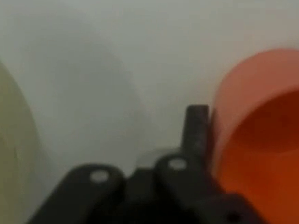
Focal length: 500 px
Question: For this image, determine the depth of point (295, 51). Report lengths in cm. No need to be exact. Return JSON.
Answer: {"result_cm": 17}

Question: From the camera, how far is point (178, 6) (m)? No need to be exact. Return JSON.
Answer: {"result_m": 0.16}

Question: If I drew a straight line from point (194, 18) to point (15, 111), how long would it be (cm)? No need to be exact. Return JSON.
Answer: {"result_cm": 7}

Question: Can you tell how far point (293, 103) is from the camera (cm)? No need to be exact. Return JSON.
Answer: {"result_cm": 17}

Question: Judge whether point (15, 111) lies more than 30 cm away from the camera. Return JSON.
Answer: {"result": false}

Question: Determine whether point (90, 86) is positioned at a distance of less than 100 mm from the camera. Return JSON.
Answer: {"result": false}

